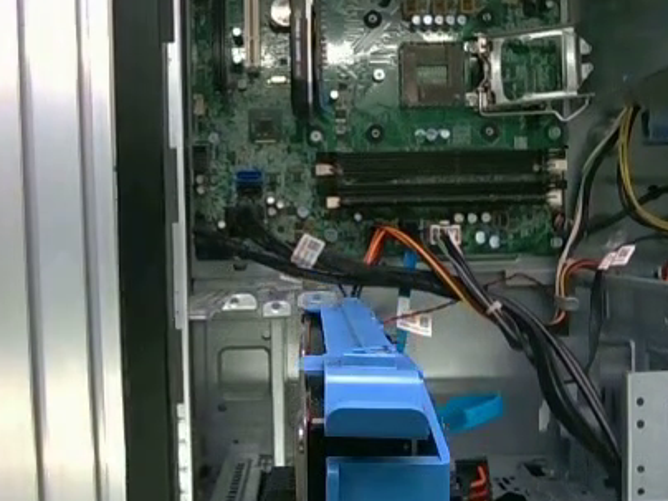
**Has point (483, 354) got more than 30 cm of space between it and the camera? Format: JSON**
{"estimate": true}

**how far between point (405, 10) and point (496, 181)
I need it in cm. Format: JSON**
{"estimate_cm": 12.5}

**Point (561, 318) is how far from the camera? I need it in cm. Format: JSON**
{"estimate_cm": 40.9}

